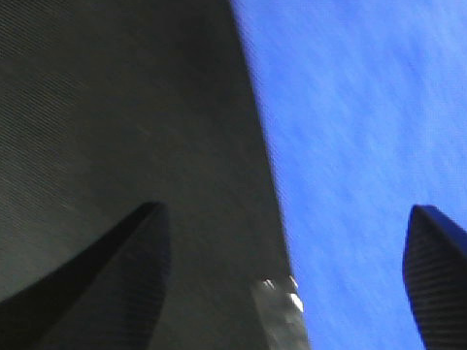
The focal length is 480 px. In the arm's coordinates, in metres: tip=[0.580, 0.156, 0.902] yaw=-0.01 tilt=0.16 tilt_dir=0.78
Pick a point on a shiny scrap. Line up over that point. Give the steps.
Shiny scrap: pixel (278, 320)
Spot straight below the gripper: (253, 96)
Offset right in the picture ≈ 0.017 m
Offset up in the picture ≈ -0.153 m
Picture right, in the arm's axes = (cos(yaw), sin(yaw)) = (cos(-0.01), sin(-0.01)) = (1.000, -0.010)
Picture up, in the arm's axes = (-sin(yaw), cos(yaw)) = (0.010, 1.000)
Move = offset right × picture right + offset up × picture up = 0.017 × (1.000, -0.010) + (-0.153) × (0.010, 1.000) = (0.015, -0.153) m
New position = tip + move = (0.580, 0.156) + (0.015, -0.153) = (0.595, 0.003) m
Distance to move = √(0.015² + (-0.153)²) = 0.154 m
Lined up before moving (within 0.02 m)? 0.154 ≥ 0.02, so no
